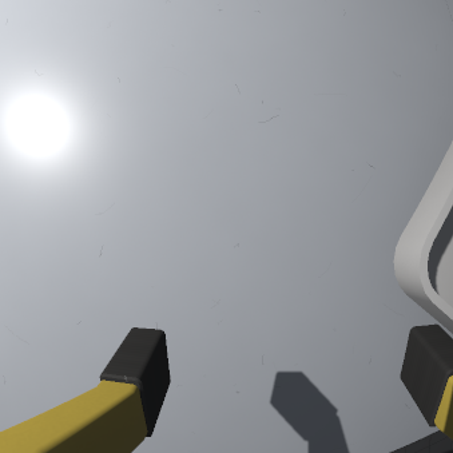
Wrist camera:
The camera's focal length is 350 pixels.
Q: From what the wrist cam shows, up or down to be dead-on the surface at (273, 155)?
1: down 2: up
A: 2
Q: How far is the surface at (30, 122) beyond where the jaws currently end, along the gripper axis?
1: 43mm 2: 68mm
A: 2
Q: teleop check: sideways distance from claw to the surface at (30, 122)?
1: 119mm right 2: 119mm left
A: 2
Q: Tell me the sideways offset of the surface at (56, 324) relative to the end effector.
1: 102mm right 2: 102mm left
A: 2
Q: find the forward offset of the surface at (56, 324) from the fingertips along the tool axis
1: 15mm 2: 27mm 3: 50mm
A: 3
